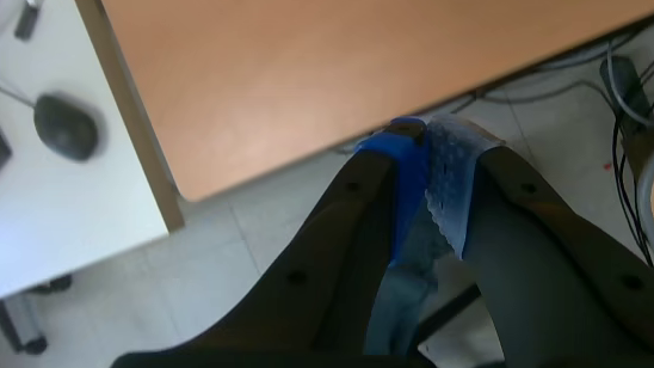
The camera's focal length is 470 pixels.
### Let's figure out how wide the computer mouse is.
0.056 m.

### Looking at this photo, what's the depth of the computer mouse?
0.529 m.

